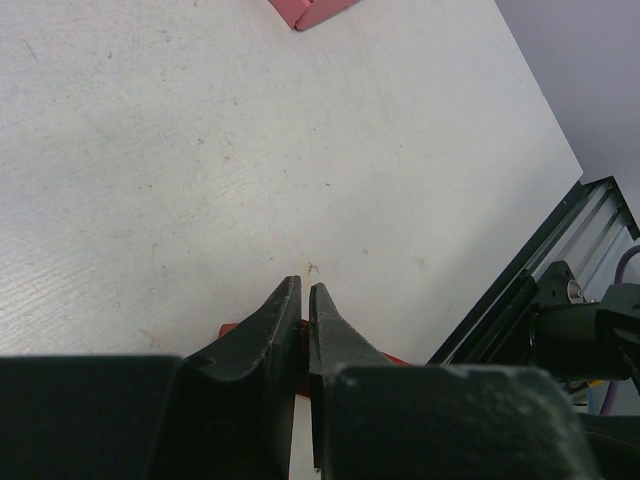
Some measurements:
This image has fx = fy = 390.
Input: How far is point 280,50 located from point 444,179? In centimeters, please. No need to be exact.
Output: approximately 17cm
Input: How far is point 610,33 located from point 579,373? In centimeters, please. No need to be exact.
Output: approximately 41cm
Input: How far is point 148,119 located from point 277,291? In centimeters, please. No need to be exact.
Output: approximately 15cm
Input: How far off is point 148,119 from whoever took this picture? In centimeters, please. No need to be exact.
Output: approximately 22cm
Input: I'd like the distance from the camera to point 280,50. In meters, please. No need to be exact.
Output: approximately 0.28m
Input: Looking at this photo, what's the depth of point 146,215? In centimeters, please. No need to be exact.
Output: approximately 20cm
